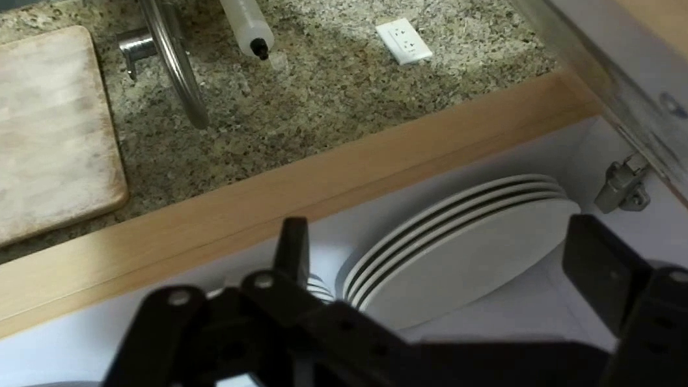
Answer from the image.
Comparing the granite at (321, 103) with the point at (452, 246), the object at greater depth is the granite at (321, 103).
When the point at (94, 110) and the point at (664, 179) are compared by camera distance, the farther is the point at (94, 110).
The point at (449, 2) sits 967 mm from the camera.
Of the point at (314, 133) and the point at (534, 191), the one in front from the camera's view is the point at (534, 191).
